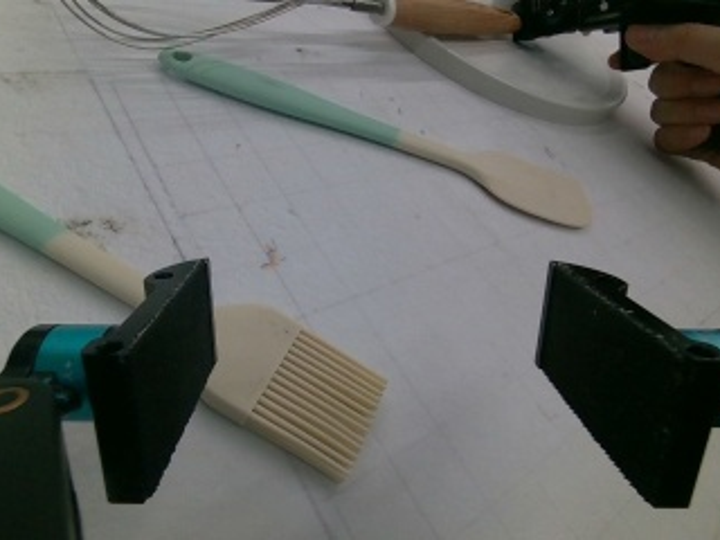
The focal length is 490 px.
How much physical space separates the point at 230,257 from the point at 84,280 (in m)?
0.042

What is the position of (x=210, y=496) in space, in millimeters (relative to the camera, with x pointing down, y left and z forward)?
(52, 35, 111)

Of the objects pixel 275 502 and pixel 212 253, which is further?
pixel 212 253

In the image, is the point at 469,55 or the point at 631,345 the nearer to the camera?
the point at 631,345

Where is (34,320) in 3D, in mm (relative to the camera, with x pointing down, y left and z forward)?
(13, 82, 118)

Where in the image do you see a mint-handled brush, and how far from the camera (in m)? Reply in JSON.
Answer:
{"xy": [293, 381], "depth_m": 0.129}

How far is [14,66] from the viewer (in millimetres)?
166

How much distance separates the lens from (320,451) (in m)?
0.122

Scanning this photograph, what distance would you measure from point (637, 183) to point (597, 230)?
0.074 meters

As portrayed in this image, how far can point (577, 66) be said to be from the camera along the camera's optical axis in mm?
351

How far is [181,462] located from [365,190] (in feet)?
0.406

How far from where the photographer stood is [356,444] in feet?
0.411

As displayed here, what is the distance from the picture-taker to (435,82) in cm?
27.9

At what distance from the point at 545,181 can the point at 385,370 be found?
15.7 centimetres

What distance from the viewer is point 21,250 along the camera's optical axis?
0.127 meters

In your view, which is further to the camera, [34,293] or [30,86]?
[30,86]

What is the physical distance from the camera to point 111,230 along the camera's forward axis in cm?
14.2

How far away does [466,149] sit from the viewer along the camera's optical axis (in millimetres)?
247
